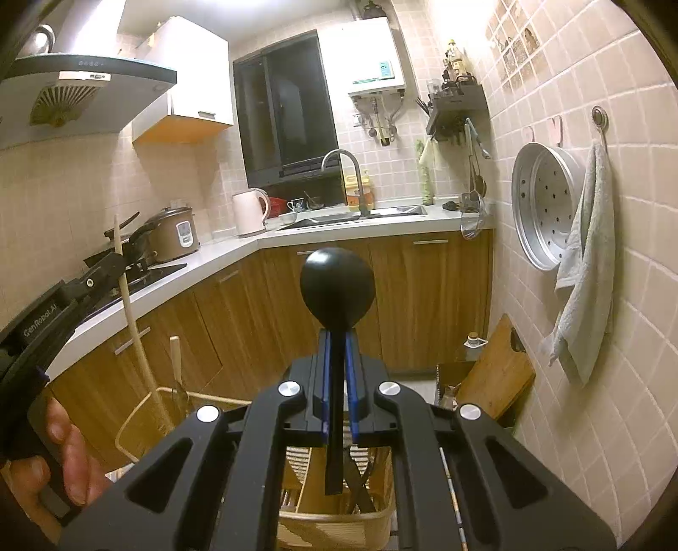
estimated depth of the spot at (252, 121): 1.60 meters
viewer distance to the spot at (334, 137): 1.49 meters
deeper of the spot at (324, 160) and the spot at (363, 382): the spot at (324, 160)
range offset the spot at (309, 349) behind the spot at (222, 275): 0.39 meters
real distance the spot at (252, 121) to the spot at (363, 382): 2.02 meters
the spot at (305, 56) camera depth: 1.31 meters
real distance the spot at (334, 137) to the spot at (324, 160): 0.37 meters
